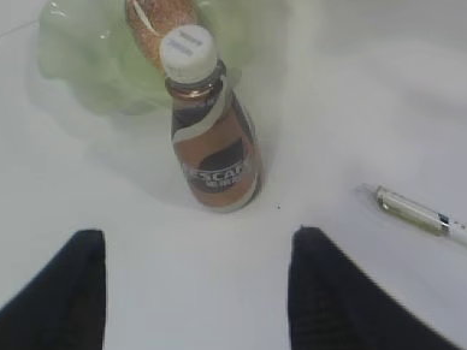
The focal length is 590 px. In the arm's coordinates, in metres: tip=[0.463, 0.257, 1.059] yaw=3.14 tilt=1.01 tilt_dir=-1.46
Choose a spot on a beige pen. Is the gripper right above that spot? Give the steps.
Beige pen: at (433, 221)
Going straight down, the gripper lands: below the image
Offset right in the image ≈ 0.117 m
Offset up in the image ≈ 0.136 m
Image right, in the arm's axes = (cos(yaw), sin(yaw)) = (cos(3.14), sin(3.14)) = (-1.000, 0.002)
Image up, in the arm's axes = (-sin(yaw), cos(yaw)) = (-0.002, -1.000)
Move = offset right × image right + offset up × image up = 0.117 × (-1.000, 0.002) + 0.136 × (-0.002, -1.000) = (-0.117, -0.136) m
New position = tip + move = (0.463, 0.257) + (-0.117, -0.136) = (0.346, 0.121) m
Distance to move = √((-0.117)² + (-0.136)²) = 0.179 m
Lined up (within 0.02 m)? 0.179 ≥ 0.02, so no
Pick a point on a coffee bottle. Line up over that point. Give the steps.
Coffee bottle: at (212, 129)
Going straight down, the gripper lands: below the image
Offset right in the image ≈ -0.020 m
Offset up in the image ≈ 0.164 m
Image right, in the arm's axes = (cos(yaw), sin(yaw)) = (cos(3.14), sin(3.14)) = (-1.000, 0.002)
Image up, in the arm's axes = (-sin(yaw), cos(yaw)) = (-0.002, -1.000)
Move = offset right × image right + offset up × image up = -0.020 × (-1.000, 0.002) + 0.164 × (-0.002, -1.000) = (0.020, -0.164) m
New position = tip + move = (0.463, 0.257) + (0.020, -0.164) = (0.483, 0.093) m
Distance to move = √(0.020² + (-0.164)²) = 0.165 m
Lined up already (within 0.02 m)? 0.165 ≥ 0.02, so no
